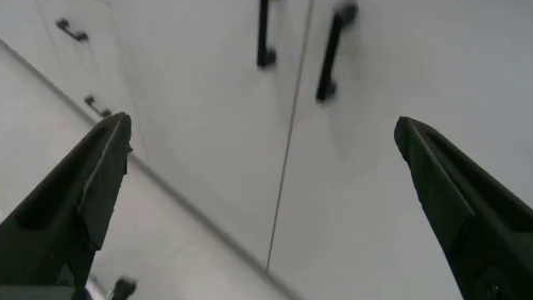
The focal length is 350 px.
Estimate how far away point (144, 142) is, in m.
0.837
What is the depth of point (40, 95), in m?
1.258
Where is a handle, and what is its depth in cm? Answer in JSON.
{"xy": [345, 13], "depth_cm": 29.7}
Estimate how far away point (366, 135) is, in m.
0.366
